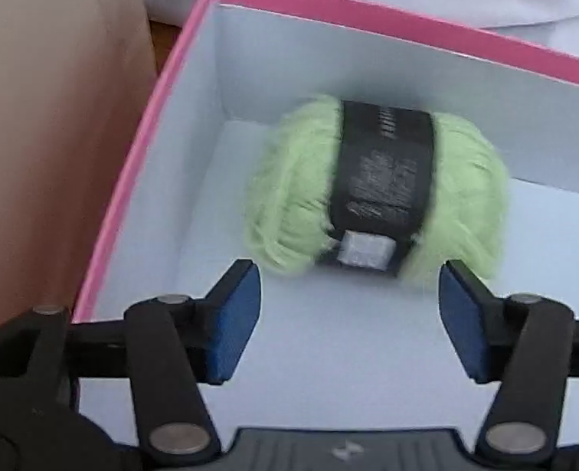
greater camera distance (point (277, 345), point (93, 371)) = Point (277, 345).
greater camera distance (point (557, 181), point (532, 410)) = Point (557, 181).
range point (93, 371) to point (532, 205) = 26.7 cm.
nearest to cam (point (237, 191)|point (521, 354)) = Point (521, 354).
